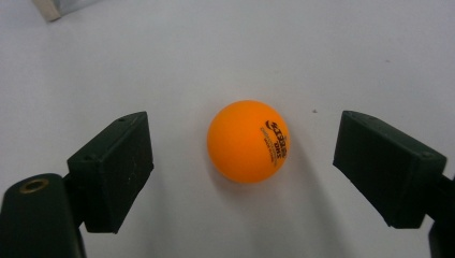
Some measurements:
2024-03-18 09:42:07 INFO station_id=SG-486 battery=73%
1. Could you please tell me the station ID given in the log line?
SG-486
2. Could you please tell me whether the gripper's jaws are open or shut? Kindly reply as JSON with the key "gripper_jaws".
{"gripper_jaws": "open"}
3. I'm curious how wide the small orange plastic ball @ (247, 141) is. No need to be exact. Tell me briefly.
Around 4cm, I'd say.
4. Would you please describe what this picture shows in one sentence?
An orange ball with dark printing on it rests on a white surface between two black gripper fingers.
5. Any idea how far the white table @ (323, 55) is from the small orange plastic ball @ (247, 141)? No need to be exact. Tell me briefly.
Approximately 9cm.
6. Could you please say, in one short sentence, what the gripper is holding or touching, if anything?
The gripper does not appear to be holding or touching anything.
